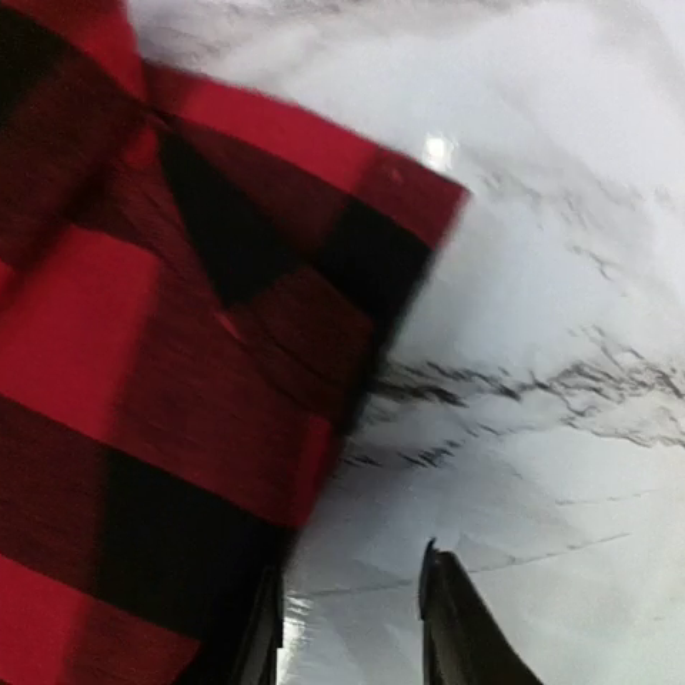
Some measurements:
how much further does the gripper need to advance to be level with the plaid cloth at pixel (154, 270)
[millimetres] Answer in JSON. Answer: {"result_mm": 22}
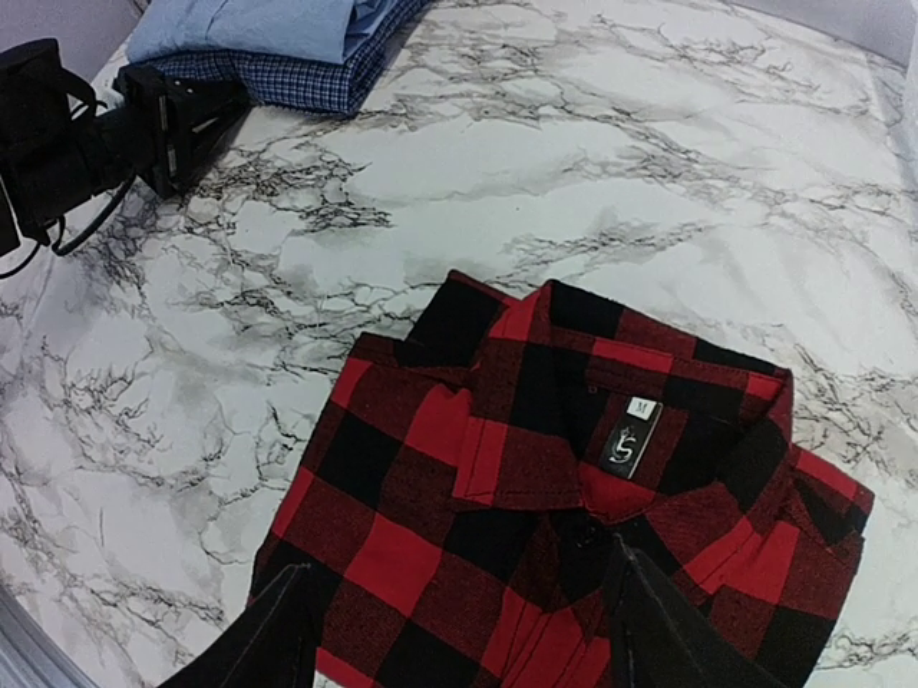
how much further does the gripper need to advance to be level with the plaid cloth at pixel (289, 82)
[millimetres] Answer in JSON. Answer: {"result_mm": 317}
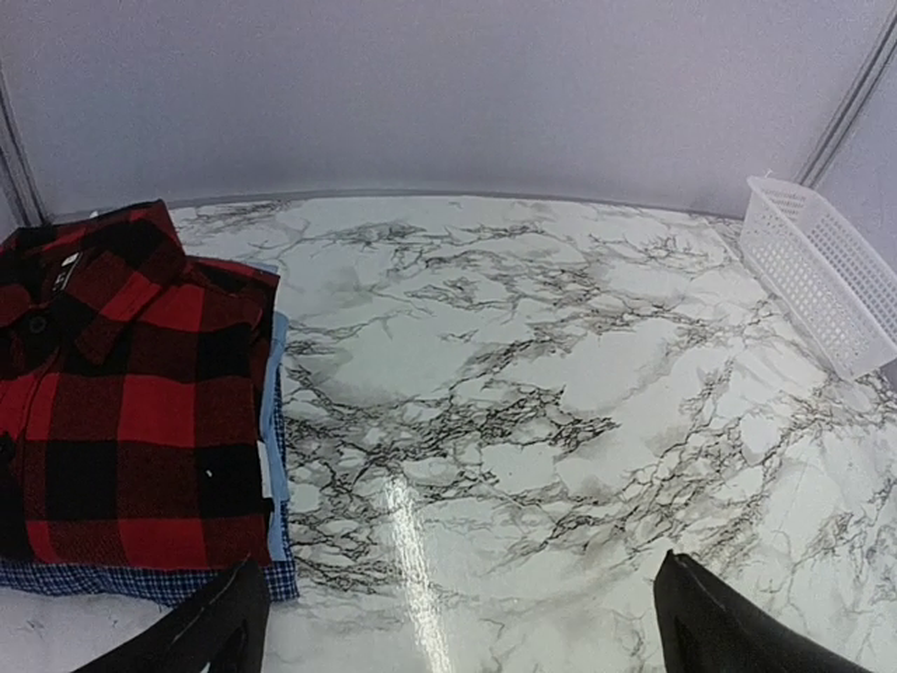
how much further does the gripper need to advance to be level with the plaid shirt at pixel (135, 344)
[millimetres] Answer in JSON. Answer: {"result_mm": 128}
